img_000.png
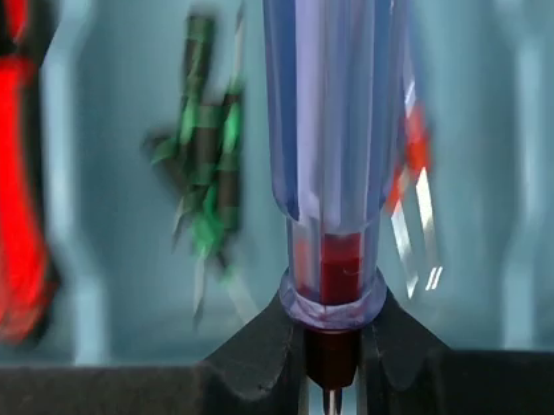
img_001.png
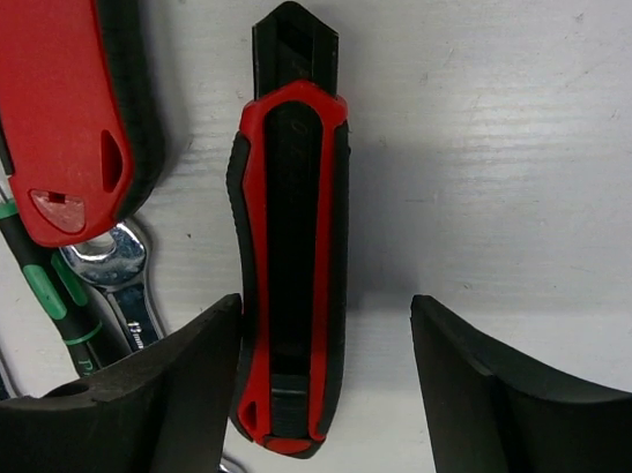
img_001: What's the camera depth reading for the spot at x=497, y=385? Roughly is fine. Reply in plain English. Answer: 8 centimetres.
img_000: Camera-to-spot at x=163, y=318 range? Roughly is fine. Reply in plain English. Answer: Somewhere near 34 centimetres.
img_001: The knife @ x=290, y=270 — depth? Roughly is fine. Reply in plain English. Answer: 13 centimetres from the camera.
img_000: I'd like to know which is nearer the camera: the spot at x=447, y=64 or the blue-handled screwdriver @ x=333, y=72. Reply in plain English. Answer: The blue-handled screwdriver @ x=333, y=72 sits closer.
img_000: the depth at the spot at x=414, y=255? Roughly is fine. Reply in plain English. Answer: Close to 32 centimetres.
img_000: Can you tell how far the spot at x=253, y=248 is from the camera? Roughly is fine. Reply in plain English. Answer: Its depth is about 33 centimetres.
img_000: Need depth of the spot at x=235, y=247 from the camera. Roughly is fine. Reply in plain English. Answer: I'd estimate 33 centimetres.
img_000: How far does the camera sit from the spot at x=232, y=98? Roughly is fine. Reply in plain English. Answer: Approximately 32 centimetres.
